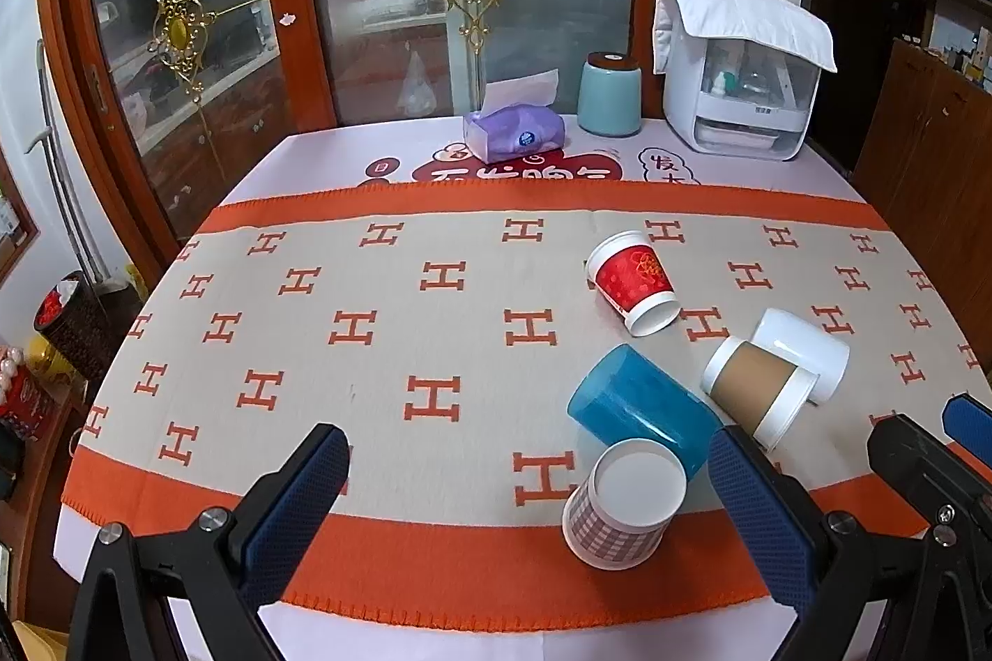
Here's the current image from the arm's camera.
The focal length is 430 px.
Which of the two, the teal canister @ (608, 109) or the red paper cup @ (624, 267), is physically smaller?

the red paper cup

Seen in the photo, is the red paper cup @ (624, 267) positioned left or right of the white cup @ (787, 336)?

left

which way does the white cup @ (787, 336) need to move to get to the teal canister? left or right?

left

